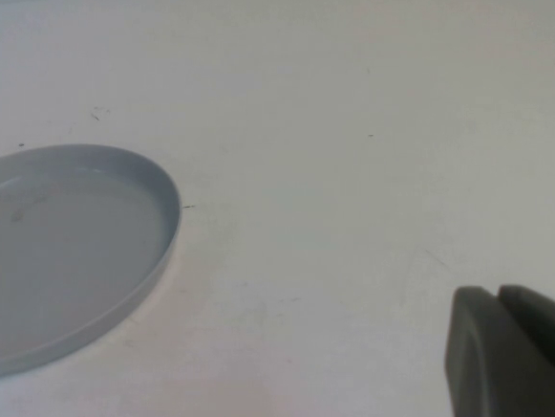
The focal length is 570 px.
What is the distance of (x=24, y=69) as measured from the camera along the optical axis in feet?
1.71

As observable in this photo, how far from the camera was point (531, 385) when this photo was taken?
7.8cm

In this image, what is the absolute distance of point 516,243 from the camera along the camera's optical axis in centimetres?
32.3

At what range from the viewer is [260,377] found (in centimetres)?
26.1

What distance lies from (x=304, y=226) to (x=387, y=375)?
0.11 meters

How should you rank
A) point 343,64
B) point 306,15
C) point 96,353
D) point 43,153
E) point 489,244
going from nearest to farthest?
1. point 96,353
2. point 489,244
3. point 43,153
4. point 343,64
5. point 306,15

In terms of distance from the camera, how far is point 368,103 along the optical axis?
450 mm

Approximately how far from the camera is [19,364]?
10.35 inches

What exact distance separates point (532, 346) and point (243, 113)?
1.231ft

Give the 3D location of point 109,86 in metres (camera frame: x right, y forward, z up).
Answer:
(-0.142, 0.489, 0.103)

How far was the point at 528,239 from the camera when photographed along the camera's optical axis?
32.5 cm

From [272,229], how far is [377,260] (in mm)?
64

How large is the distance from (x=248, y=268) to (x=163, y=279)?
4.7cm

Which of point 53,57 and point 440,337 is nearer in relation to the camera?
point 440,337

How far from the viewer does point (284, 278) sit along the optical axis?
1.010 ft

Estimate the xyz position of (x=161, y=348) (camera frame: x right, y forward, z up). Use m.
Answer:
(-0.056, 0.275, -0.067)

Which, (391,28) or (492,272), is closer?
(492,272)

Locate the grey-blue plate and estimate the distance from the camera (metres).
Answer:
(58,251), 0.329 metres
